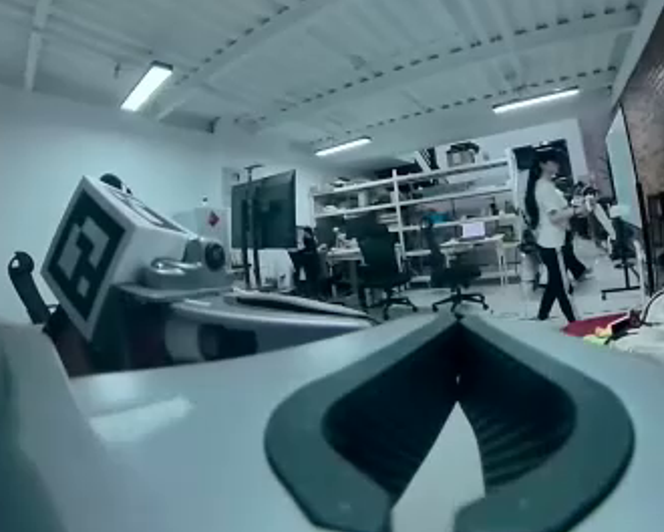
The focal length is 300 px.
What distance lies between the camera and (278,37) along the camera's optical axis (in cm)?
226.3

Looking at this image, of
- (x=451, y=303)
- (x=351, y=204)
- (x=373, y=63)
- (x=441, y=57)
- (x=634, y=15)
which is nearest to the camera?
(x=634, y=15)

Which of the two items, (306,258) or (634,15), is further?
(306,258)

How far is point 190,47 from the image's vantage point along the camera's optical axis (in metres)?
2.71

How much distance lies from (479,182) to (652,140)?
2.68m

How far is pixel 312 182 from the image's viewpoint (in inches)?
223.00

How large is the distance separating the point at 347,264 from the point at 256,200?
2.26 meters

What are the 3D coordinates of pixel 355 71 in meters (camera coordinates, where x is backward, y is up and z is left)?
(-3.204, 2.260, -0.127)

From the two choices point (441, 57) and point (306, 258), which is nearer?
point (441, 57)

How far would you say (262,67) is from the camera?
315.2 centimetres

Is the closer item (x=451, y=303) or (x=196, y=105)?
(x=451, y=303)

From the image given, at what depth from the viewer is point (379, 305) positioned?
4.13m

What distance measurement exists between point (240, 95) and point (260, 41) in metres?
1.66

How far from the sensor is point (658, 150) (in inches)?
64.16

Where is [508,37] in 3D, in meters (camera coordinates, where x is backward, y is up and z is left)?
(-2.031, 2.201, -1.569)

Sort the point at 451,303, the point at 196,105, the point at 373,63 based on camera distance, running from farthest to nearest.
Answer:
1. the point at 196,105
2. the point at 451,303
3. the point at 373,63

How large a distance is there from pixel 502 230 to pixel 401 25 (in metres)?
3.17

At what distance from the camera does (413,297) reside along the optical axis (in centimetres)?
436.7

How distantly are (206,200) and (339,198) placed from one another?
2175mm

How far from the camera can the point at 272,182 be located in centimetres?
304.4

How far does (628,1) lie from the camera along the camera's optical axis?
111.4 centimetres

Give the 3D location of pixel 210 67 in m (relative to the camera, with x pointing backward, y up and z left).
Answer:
(-2.968, 1.951, 1.465)

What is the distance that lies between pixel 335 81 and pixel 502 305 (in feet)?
11.30
